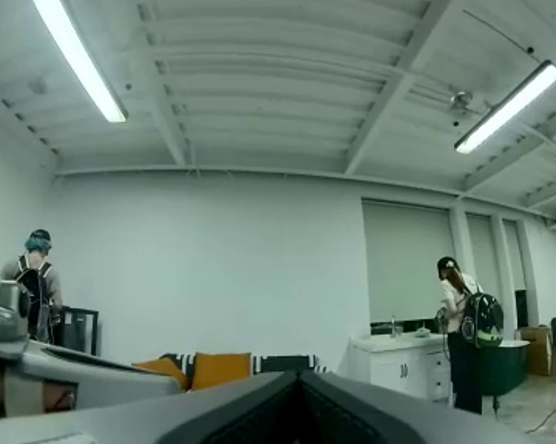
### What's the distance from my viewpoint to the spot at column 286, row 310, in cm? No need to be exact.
222 cm

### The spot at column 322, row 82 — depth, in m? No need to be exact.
1.76 m

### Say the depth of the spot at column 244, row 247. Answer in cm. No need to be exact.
244 cm

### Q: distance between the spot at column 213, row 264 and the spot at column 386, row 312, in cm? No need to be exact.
202 cm

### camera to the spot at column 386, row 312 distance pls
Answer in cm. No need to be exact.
237 cm

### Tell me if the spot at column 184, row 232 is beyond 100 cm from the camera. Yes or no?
yes

